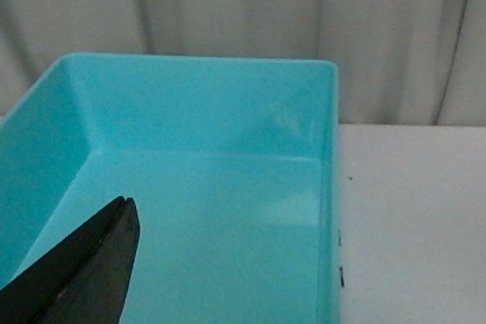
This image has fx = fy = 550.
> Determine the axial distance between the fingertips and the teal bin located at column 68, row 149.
31 cm.
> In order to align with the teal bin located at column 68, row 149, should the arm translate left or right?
Left.
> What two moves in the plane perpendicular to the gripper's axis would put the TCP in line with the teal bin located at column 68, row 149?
Left by 21 cm / down by 21 cm.
